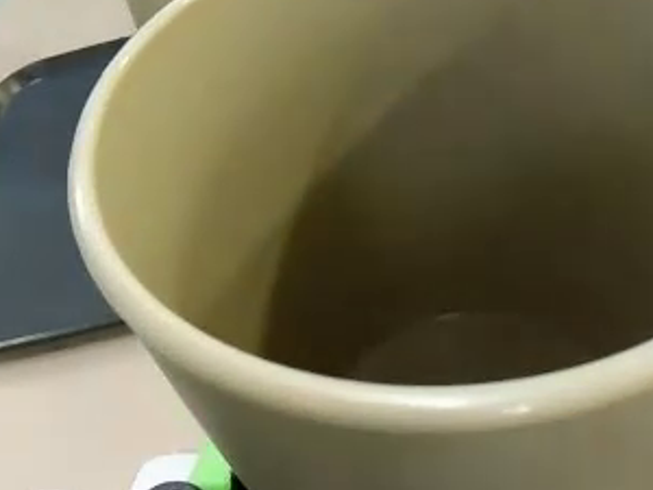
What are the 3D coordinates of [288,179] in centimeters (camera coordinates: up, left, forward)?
(1.0, 0.6, 12.7)

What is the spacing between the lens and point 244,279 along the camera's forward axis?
12.8 cm

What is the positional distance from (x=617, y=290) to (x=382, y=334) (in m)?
0.050

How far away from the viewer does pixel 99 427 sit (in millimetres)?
427

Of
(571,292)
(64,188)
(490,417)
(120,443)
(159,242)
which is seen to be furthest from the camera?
(64,188)

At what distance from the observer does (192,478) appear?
0.365ft

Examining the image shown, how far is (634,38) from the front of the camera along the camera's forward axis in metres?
0.103

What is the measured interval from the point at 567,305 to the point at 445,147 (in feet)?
0.138

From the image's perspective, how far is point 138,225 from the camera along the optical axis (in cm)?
9.5

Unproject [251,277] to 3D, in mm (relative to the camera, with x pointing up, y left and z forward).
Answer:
(-5, 12, 129)

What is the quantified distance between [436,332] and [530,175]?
0.044 meters

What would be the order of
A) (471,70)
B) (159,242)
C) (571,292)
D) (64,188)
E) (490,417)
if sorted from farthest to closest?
1. (64,188)
2. (571,292)
3. (471,70)
4. (159,242)
5. (490,417)

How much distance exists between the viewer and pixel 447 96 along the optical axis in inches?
4.97

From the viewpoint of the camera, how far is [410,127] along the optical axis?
130 millimetres

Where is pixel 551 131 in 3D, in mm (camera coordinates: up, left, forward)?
(18, -37, 124)

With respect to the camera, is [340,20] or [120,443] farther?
[120,443]

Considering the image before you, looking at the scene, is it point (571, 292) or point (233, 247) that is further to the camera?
point (571, 292)

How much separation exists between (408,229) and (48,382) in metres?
0.369

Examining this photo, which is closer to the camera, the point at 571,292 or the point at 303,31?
the point at 303,31

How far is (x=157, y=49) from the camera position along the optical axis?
9.9cm

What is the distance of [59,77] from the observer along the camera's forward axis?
69.5 cm
